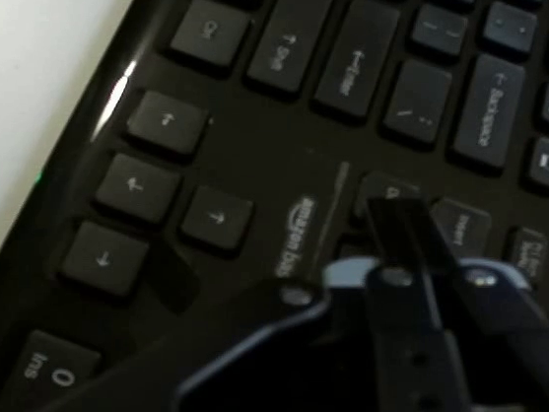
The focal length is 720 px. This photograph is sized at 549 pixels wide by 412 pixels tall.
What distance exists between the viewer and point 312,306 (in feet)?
0.395

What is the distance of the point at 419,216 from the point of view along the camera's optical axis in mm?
157

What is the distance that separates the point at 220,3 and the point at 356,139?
0.178ft

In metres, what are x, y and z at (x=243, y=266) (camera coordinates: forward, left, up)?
(0.172, 0.007, -0.014)

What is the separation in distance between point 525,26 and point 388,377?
14.6cm

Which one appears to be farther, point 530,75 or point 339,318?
point 530,75

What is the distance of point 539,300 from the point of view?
18.0 cm

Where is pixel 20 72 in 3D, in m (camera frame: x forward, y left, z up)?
(0.194, 0.069, 0.036)

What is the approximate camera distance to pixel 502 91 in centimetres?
19.7

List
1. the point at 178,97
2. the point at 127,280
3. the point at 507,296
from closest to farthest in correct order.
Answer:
the point at 507,296, the point at 127,280, the point at 178,97

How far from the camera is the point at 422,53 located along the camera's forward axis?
0.201m

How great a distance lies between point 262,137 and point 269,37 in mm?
28

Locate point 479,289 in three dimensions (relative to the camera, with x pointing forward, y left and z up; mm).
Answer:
(125, -35, -14)

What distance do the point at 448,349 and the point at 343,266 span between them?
67mm

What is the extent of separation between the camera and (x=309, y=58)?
193mm

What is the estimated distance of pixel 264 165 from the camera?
183 mm

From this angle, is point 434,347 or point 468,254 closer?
point 434,347

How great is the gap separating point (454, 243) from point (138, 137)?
0.270ft

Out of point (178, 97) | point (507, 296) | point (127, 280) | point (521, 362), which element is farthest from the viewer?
point (178, 97)

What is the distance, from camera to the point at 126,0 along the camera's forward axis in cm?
20.8

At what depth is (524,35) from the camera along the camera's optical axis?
0.205 metres

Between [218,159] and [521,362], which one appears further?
[218,159]

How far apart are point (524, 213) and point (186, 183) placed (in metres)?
0.087
